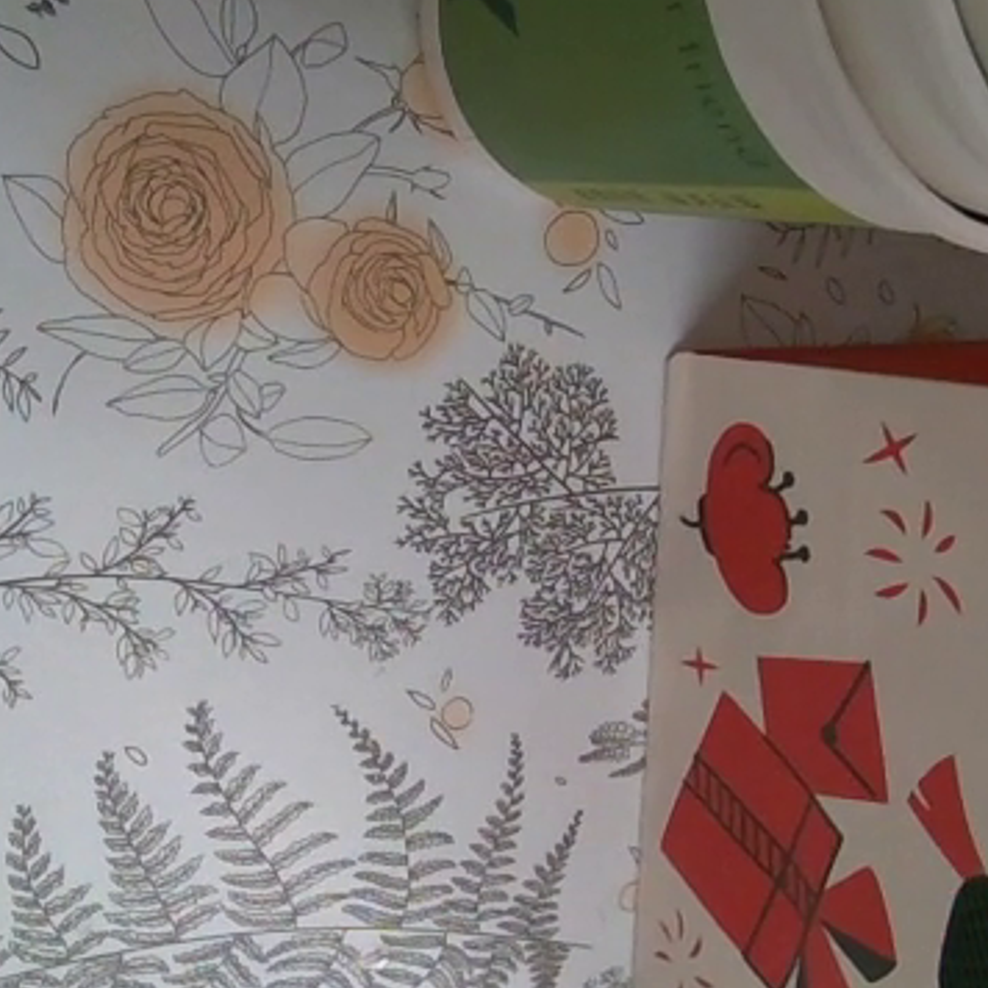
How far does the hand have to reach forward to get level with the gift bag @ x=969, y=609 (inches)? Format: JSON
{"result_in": 3.0}
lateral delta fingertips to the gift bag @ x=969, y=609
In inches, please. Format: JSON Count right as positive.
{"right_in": 3.4}
